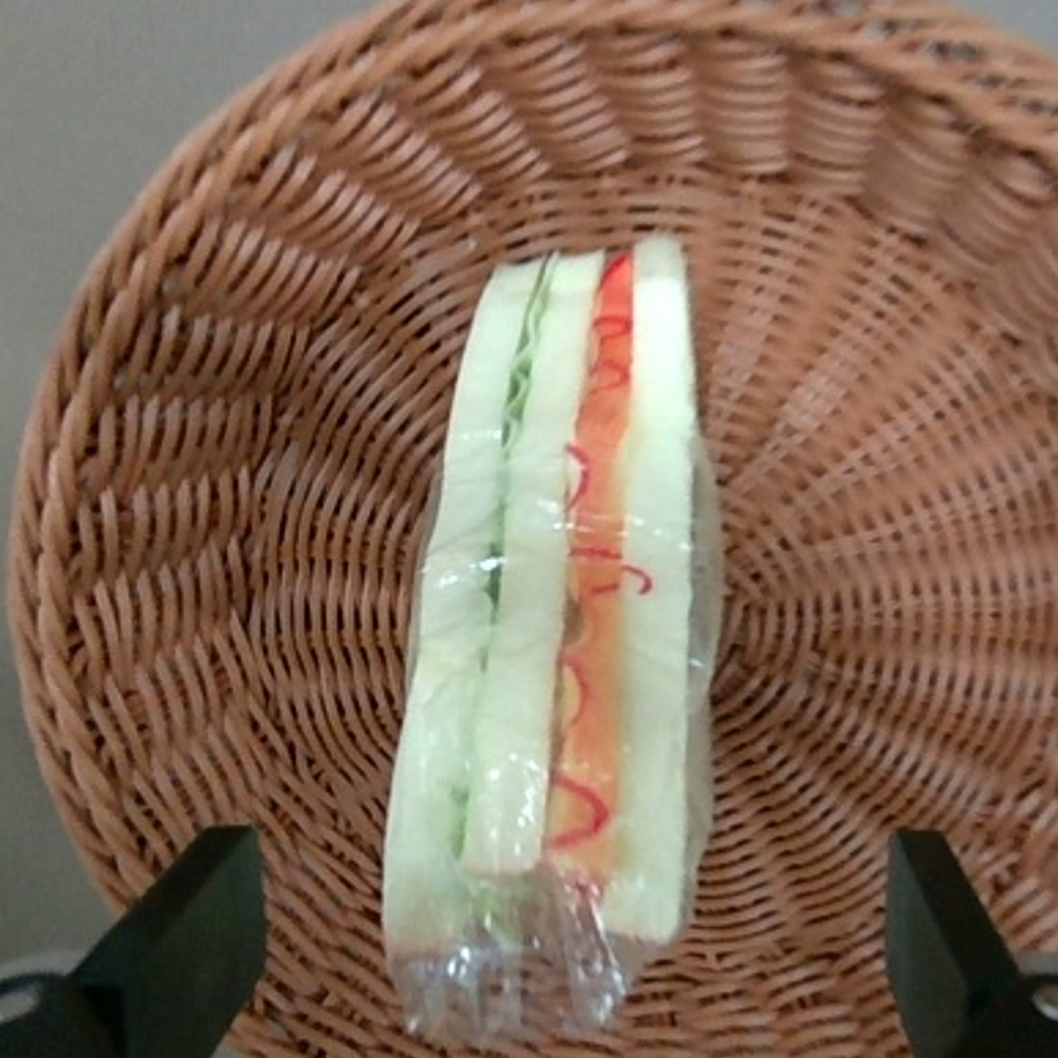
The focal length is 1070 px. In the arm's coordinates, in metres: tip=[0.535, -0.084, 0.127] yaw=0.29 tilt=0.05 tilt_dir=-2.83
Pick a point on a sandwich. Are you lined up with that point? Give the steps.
Sandwich: pixel (555, 631)
Going straight down, the gripper lands at: (585, 839)
Offset right in the picture: about -0.006 m
Offset up in the picture: about 0.028 m
Picture right, in the arm's axes = (cos(yaw), sin(yaw)) = (cos(0.29), sin(0.29)) = (0.958, 0.286)
Picture up, in the arm's axes = (-sin(yaw), cos(yaw)) = (-0.286, 0.958)
Move = offset right * picture right + offset up * picture up = -0.006 * (0.958, 0.286) + 0.028 * (-0.286, 0.958) = (-0.014, 0.025) m
Goal = tip + move = (0.535, -0.084) + (-0.014, 0.025) = (0.521, -0.059) m
Length of the move = sqrt((-0.014)^2 + 0.025^2) = 0.029 m
Lined up (within 0.02 m)? 0.029 >= 0.02, so no
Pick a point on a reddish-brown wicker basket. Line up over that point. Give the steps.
Reddish-brown wicker basket: pixel (1012, 519)
Going straight down, the gripper lands at: (585, 839)
Offset right in the picture: about 0.095 m
Offset up in the picture: about 0.030 m
Picture right, in the arm's axes = (cos(yaw), sin(yaw)) = (cos(0.29), sin(0.29)) = (0.958, 0.286)
Picture up, in the arm's axes = (-sin(yaw), cos(yaw)) = (-0.286, 0.958)
Move = offset right * picture right + offset up * picture up = 0.095 * (0.958, 0.286) + 0.030 * (-0.286, 0.958) = (0.082, 0.056) m
Goal = tip + move = (0.535, -0.084) + (0.082, 0.056) = (0.617, -0.028) m
Length of the move = sqrt(0.082^2 + 0.056^2) = 0.099 m
Lined up before moving (within 0.02 m)? 0.099 >= 0.02, so no
